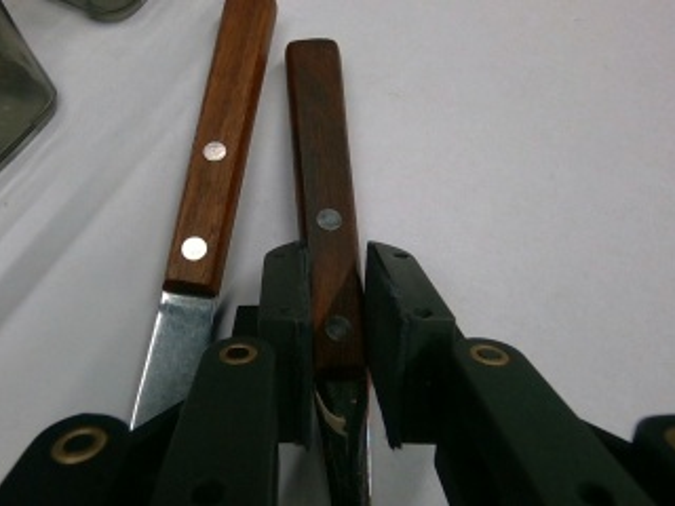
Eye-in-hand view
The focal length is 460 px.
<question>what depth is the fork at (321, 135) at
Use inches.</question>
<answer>4.1</answer>
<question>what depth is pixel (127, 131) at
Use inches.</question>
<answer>5.0</answer>
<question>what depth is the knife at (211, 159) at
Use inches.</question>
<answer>4.5</answer>
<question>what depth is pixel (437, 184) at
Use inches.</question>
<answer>5.0</answer>
